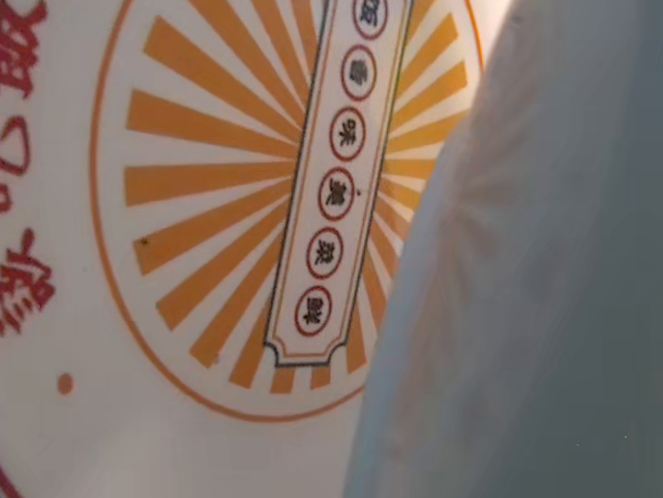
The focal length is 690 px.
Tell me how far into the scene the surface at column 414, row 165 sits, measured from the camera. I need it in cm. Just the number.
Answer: 18.9
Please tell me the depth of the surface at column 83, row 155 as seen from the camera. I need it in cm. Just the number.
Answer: 12.6
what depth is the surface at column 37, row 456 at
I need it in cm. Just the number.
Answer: 12.6
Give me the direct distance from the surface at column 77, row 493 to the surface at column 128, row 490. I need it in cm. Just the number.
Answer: 1.2
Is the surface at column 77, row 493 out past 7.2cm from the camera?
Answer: Yes
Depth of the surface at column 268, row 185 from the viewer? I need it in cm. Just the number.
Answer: 15.8
